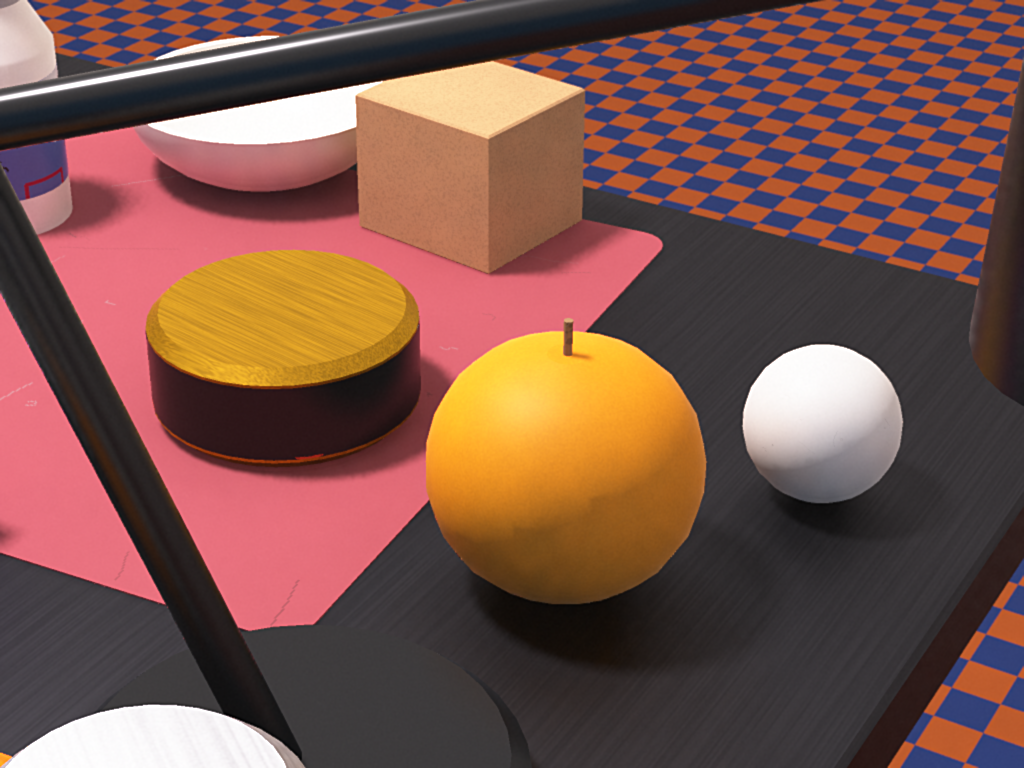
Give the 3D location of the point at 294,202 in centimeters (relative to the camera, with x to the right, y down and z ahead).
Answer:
(-8.3, -6.9, 78.5)

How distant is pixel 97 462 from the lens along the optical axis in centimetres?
43.7

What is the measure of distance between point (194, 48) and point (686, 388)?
0.283 meters

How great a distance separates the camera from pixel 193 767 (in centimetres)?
30.9

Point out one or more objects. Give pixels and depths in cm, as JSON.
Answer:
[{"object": "ball", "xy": [822, 424], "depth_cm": 58.3}, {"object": "can", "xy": [284, 357], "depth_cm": 61.3}]

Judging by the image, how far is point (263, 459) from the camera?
619 millimetres

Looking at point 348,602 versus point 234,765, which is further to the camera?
point 348,602

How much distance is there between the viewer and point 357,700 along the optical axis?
19.82 inches

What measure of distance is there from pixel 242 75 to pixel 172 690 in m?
0.179

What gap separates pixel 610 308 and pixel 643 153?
1.731m

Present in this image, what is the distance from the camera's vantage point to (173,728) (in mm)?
316

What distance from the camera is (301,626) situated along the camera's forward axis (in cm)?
52.9

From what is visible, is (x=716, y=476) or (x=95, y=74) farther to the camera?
(x=716, y=476)

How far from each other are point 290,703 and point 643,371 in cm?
12.8

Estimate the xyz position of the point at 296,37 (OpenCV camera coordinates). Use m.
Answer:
(-0.041, -0.066, 0.394)

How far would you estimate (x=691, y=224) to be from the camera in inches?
30.41

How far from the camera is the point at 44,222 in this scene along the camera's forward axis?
0.761m

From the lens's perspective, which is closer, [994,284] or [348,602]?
[994,284]
